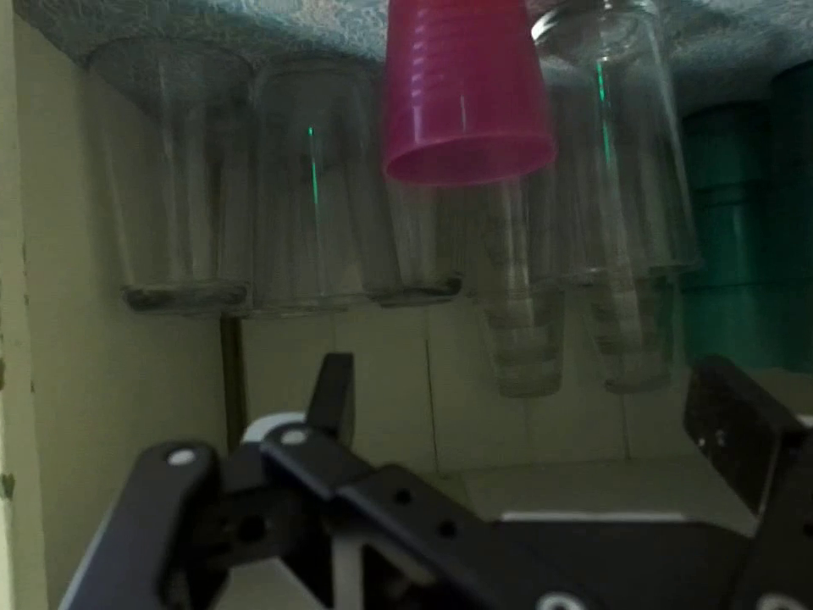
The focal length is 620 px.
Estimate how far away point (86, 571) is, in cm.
8.3
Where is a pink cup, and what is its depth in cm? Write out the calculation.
Location: (469, 134)
Edges: (386, 93), (545, 93)
Apparent size = 545 - 386 = 159 px
True size: about 6.6 cm
Distance = focal length * true size / apparent size = 620 * 6.6 / 159 = 25.7 cm
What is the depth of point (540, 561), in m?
0.077
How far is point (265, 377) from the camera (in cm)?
53.4
